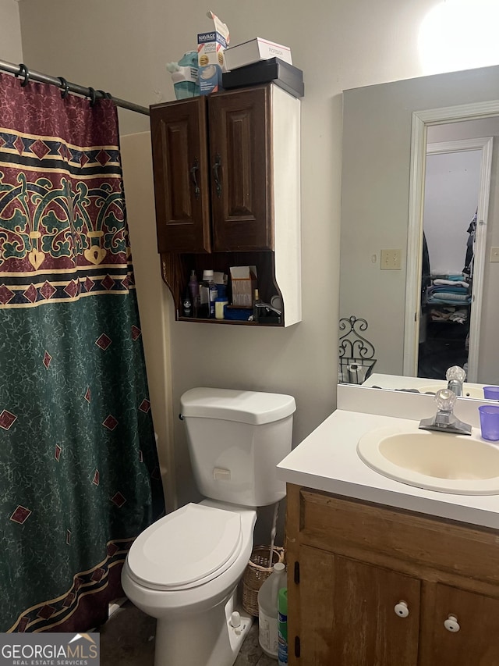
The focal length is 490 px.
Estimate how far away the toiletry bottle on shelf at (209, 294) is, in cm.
188.9
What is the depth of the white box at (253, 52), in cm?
153.3
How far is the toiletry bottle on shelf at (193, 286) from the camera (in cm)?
192.6
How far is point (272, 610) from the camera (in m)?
1.702
